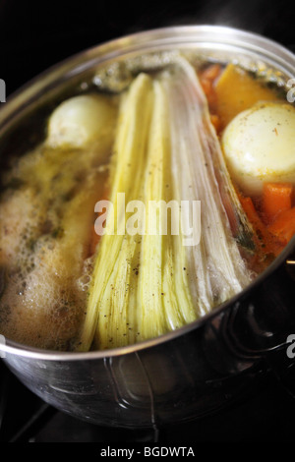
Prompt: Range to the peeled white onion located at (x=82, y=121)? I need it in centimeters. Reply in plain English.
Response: The peeled white onion located at (x=82, y=121) appears at a camera distance of 58.3 centimeters.

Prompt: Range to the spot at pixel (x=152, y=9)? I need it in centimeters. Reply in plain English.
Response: The spot at pixel (x=152, y=9) appears at a camera distance of 74.3 centimeters.

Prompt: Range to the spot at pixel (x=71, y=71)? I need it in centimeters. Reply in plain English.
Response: The spot at pixel (x=71, y=71) appears at a camera distance of 62.7 centimeters.

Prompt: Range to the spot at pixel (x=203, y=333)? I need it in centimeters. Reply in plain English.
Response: The spot at pixel (x=203, y=333) appears at a camera distance of 39.1 centimeters.

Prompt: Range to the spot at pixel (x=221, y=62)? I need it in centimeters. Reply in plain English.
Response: The spot at pixel (x=221, y=62) appears at a camera distance of 59.2 centimeters.

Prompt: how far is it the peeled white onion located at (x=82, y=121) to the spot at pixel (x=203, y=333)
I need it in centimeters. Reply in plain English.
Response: The distance from the peeled white onion located at (x=82, y=121) to the spot at pixel (x=203, y=333) is 26.0 centimeters.

